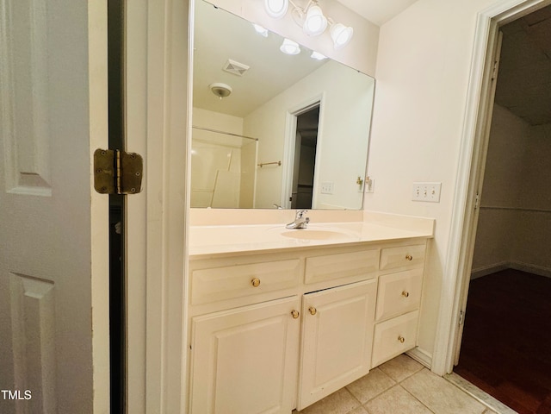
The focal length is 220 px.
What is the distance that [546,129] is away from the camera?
112 inches

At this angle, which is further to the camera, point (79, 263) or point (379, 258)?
point (379, 258)

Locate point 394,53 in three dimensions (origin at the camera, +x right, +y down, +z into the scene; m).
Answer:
(0.80, -1.03, 1.45)

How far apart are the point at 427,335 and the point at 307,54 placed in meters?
1.82

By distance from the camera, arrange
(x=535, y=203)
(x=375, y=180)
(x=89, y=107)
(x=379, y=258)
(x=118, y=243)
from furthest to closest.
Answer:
(x=535, y=203)
(x=375, y=180)
(x=379, y=258)
(x=118, y=243)
(x=89, y=107)

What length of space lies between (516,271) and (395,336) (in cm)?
322

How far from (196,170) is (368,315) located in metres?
1.11

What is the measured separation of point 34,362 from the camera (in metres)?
0.45

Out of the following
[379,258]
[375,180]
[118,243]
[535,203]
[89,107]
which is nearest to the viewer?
[89,107]

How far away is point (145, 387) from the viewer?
18.6 inches

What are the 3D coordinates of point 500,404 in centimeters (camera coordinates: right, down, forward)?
(106, 93, 101)

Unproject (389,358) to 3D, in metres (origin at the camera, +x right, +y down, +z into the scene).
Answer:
(0.62, 0.82, 1.17)

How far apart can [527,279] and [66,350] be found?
4.28 metres

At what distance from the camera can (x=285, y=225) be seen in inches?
51.9

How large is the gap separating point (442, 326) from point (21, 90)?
5.97 feet

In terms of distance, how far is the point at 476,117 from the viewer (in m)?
1.08

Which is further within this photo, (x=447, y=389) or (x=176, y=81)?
(x=447, y=389)

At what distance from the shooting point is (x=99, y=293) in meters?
0.41

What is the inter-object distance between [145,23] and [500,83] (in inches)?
119

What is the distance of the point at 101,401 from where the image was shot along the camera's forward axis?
17.1 inches

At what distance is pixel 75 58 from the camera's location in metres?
0.36

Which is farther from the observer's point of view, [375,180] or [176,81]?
[375,180]

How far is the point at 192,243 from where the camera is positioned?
0.74 metres
